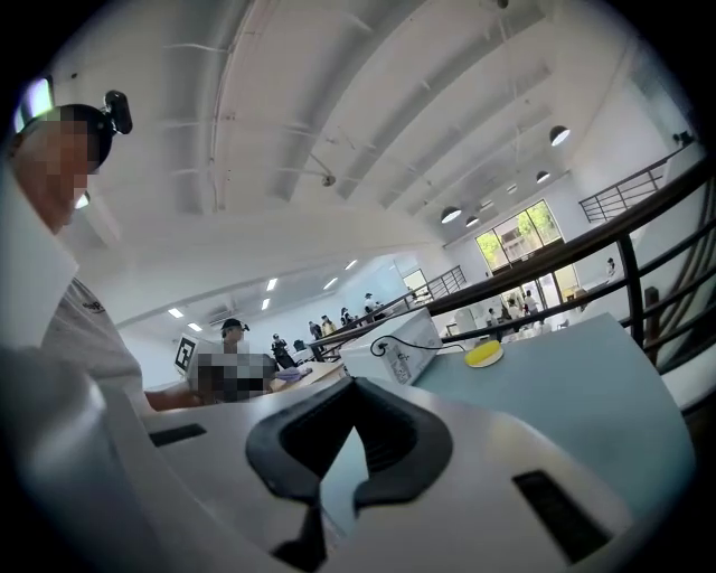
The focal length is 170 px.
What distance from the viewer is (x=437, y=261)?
5.577 m

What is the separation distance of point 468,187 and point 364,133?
14.134 ft

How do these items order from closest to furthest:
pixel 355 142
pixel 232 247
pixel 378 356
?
1. pixel 378 356
2. pixel 232 247
3. pixel 355 142

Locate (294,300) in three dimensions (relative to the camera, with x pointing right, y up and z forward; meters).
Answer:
(-2.169, -0.344, 5.633)

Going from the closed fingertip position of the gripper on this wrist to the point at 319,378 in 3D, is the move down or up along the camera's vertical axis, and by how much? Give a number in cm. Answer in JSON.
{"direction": "down", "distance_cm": 73.3}

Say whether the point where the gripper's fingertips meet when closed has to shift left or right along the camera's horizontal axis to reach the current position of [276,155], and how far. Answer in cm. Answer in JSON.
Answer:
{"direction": "left", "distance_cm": 117.0}

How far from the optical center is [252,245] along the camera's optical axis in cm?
220.9

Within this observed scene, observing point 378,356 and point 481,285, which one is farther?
point 481,285

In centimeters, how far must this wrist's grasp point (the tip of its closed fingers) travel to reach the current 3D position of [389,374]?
54.6

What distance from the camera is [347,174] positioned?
9.947 feet

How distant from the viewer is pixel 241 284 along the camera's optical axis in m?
2.014

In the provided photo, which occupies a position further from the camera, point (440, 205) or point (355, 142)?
point (440, 205)

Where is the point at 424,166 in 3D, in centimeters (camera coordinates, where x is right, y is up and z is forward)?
(160.0, 297.4, 335.2)

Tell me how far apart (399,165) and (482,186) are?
383.8cm

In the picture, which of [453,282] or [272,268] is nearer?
[272,268]

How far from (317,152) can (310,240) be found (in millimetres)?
1459

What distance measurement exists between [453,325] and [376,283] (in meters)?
3.994

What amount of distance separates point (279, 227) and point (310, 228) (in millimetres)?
559

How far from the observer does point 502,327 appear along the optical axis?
616 mm

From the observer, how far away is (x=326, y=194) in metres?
3.331

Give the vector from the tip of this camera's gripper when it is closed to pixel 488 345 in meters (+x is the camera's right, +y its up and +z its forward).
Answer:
(0.517, -0.161, 0.441)

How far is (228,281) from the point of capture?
6.219ft

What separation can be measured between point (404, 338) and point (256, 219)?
2.801 metres

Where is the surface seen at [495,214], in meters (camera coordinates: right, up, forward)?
(4.859, 2.699, 4.711)

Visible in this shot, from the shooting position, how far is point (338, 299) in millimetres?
6109

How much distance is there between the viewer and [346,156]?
2.579m

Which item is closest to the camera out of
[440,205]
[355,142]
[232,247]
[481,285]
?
[481,285]
